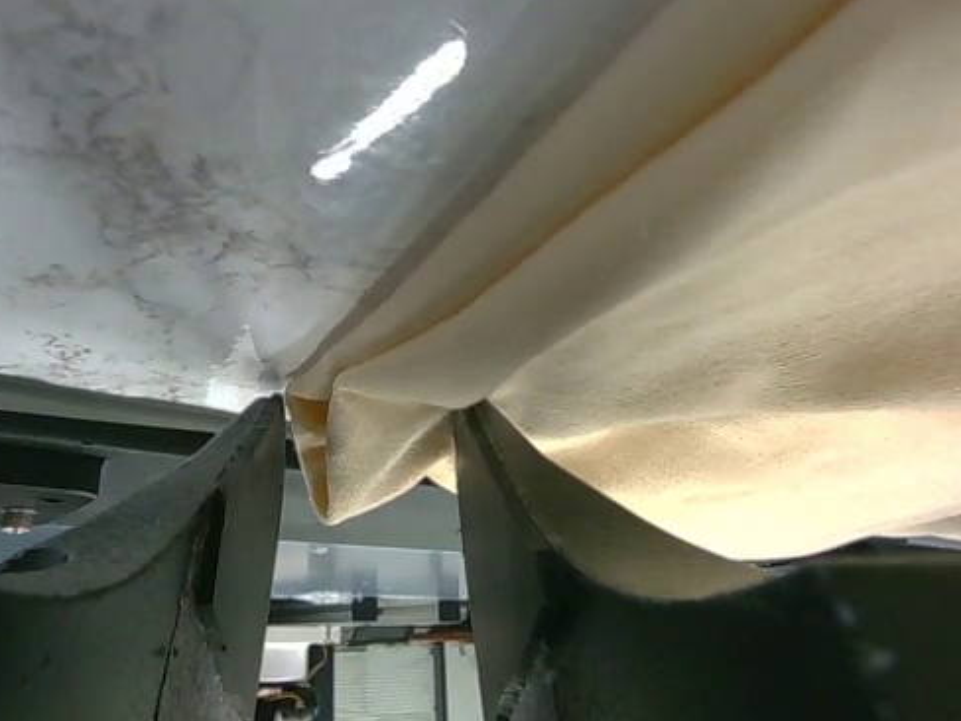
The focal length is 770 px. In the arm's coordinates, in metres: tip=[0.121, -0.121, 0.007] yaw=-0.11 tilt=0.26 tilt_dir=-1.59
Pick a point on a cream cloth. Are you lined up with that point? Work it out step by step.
Cream cloth: pixel (721, 292)
Where the gripper would land: (366, 410)
Offset right in the image ≈ 0.045 m
Offset up in the image ≈ 0.057 m
Image right, in the arm's axes = (cos(yaw), sin(yaw)) = (cos(-0.11), sin(-0.11)) = (0.994, -0.110)
Image up, in the arm's axes = (-sin(yaw), cos(yaw)) = (0.110, 0.994)
Move = offset right · image right + offset up · image up = 0.045 · (0.994, -0.110) + 0.057 · (0.110, 0.994) = (0.051, 0.052) m
Goal = tip + move = (0.121, -0.121) + (0.051, 0.052) = (0.172, -0.069) m
Distance to move = √(0.051² + 0.052²) = 0.073 m
Lined up (within 0.02 m)? 0.073 ≥ 0.02, so no
